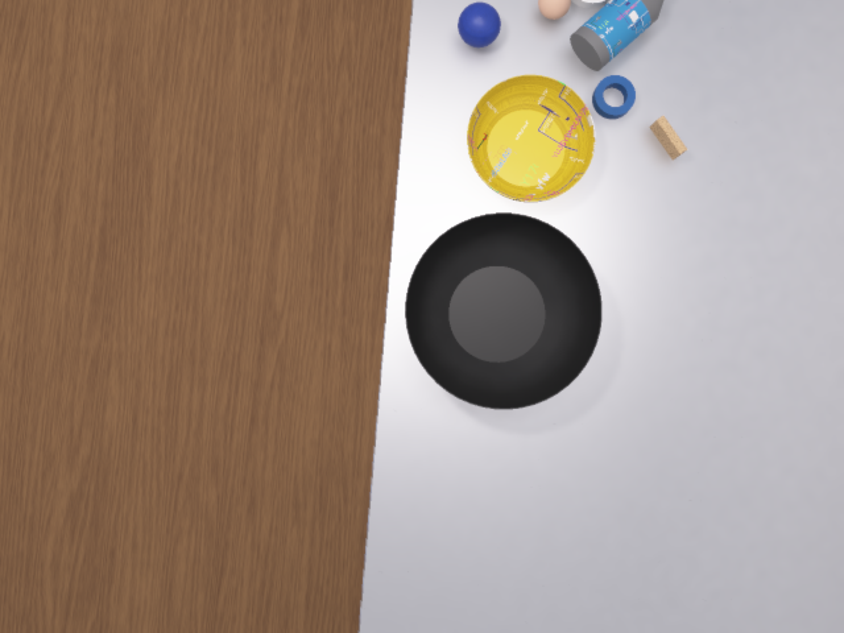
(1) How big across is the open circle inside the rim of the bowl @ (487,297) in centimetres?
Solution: 23.7
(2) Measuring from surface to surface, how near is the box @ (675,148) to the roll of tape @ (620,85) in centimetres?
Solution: 3.5
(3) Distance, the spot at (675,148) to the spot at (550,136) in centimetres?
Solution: 16.2
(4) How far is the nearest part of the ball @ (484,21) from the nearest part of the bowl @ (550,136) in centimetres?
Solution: 6.2
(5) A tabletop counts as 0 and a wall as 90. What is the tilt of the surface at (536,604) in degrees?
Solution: 0
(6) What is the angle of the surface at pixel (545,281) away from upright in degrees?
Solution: 58
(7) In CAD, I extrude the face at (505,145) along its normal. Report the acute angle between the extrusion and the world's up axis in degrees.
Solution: 0
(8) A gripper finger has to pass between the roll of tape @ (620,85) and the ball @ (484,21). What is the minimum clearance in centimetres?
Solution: 14.7
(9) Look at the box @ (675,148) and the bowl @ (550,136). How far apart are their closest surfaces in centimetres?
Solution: 8.8
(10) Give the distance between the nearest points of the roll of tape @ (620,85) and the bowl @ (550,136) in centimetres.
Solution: 3.4
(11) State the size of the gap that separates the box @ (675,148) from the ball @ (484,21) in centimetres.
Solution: 23.5
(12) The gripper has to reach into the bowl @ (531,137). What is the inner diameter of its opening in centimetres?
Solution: 16.2
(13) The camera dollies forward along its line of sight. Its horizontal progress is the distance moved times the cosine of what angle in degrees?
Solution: 87
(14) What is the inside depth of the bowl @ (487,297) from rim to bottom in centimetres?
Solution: 8.6
